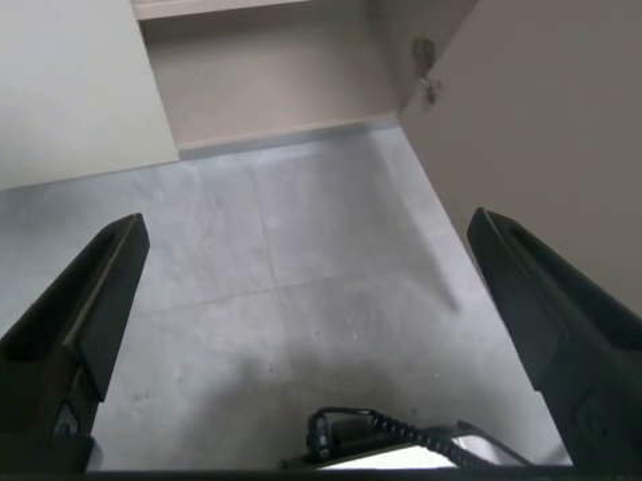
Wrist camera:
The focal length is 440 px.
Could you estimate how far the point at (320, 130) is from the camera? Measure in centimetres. 75.7 cm
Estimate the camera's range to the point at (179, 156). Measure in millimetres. 687 mm
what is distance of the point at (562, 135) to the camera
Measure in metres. 0.490 m
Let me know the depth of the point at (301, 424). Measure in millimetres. 738 mm
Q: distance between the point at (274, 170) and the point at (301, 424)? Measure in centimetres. 46.7 cm
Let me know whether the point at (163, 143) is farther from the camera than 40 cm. yes
